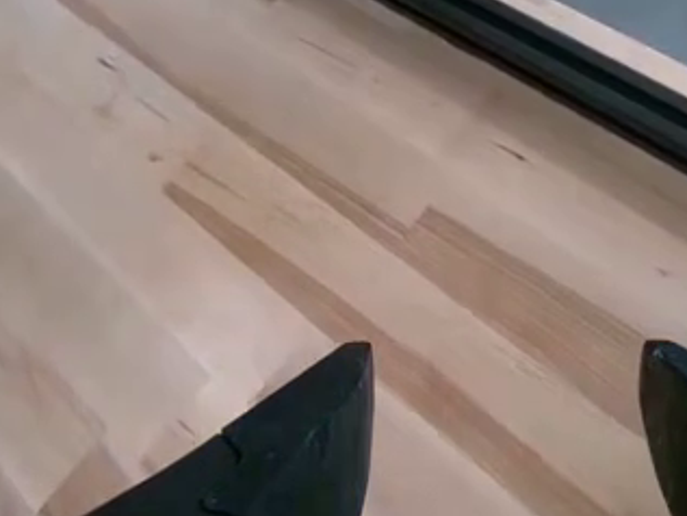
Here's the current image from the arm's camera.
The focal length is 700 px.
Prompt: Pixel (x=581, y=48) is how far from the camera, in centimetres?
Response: 28.7

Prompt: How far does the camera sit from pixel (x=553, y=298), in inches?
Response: 10.5

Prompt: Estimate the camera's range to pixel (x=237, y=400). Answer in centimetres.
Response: 30.1

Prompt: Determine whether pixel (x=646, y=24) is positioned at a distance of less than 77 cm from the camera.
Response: No

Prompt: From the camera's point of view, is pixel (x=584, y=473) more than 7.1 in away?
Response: Yes

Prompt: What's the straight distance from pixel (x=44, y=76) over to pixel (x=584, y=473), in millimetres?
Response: 350

